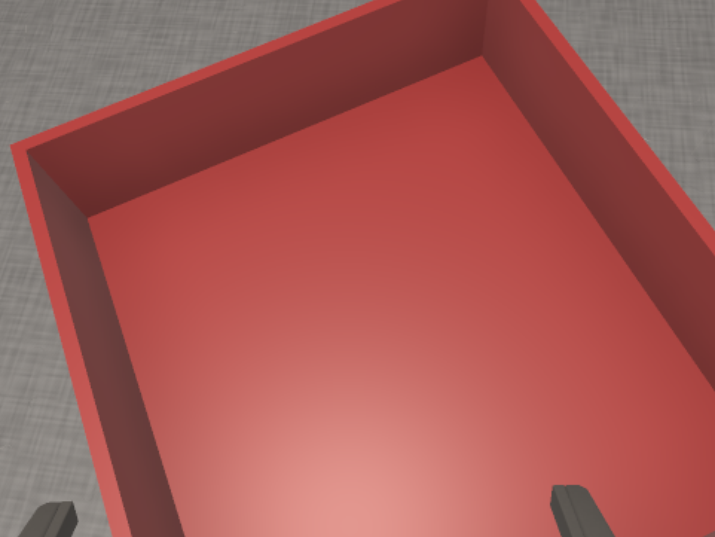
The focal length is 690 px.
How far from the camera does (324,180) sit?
318 millimetres

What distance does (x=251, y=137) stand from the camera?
1.055 feet

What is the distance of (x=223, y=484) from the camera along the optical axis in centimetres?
26.4

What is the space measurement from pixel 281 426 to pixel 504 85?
0.19 meters

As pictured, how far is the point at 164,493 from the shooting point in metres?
0.26

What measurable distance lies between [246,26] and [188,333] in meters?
0.17

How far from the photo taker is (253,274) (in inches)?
11.85

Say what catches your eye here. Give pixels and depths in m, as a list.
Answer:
- bin (411, 333): 0.283 m

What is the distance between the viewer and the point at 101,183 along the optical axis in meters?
0.30

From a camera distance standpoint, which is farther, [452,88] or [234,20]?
[234,20]

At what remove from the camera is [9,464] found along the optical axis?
27.7 cm

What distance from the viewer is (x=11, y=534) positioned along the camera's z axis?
26.5 centimetres

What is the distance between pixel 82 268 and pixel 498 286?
0.17 m

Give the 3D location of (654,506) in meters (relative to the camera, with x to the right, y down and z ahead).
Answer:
(0.108, 0.086, 0.247)

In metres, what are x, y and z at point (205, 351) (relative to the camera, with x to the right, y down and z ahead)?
(-0.064, 0.035, 0.287)

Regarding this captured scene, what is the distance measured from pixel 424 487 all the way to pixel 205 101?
179mm

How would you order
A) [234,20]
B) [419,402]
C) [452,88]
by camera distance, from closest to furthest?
[419,402], [452,88], [234,20]

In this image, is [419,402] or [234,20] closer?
[419,402]
